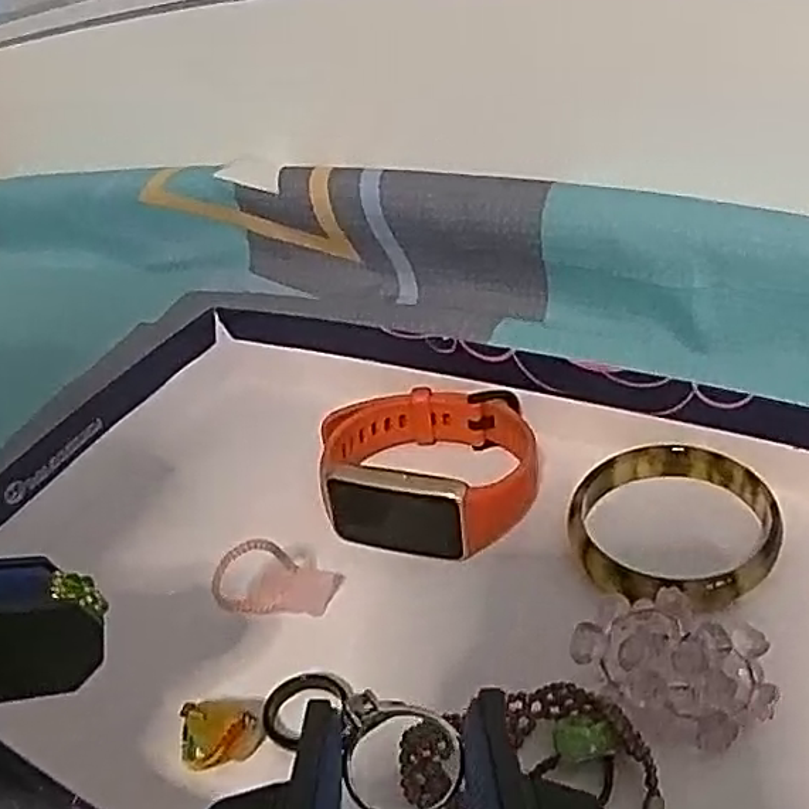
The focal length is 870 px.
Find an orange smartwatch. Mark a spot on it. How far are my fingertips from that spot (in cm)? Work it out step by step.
Where the fingertips would meet: at (403, 749), depth ≈ 12.9 cm
Orange smartwatch: at (444, 519), depth ≈ 23.9 cm
Forward = object depth − fingertip depth = 23.9 − 12.9 = 11.0 cm
Right of the fingertips ≈ 1.2 cm
Down from the fingertips ≈ -3.4 cm
Total distance = √(forward² + right² + down²) = √(11.0² + 1.2² + (-3.4)²) = 11.6 cm
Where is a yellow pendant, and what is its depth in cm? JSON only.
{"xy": [216, 730], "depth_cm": 20.3}
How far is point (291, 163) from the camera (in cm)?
41.9
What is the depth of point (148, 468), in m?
0.305
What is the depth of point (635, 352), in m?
0.339
